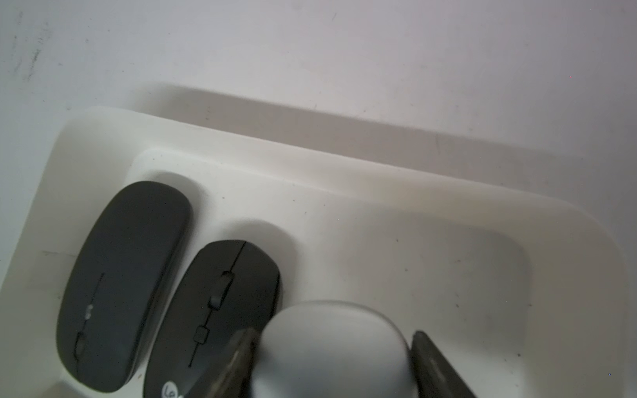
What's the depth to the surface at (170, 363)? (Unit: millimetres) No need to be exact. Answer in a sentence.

Looking through the camera, the surface at (170, 363) is about 128 mm away.

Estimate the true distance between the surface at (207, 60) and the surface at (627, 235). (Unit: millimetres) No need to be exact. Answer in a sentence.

The straight-line distance between the surface at (207, 60) and the surface at (627, 235) is 265 mm.

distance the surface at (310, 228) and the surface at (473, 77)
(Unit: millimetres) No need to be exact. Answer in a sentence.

The actual distance between the surface at (310, 228) and the surface at (473, 77) is close to 128 mm.

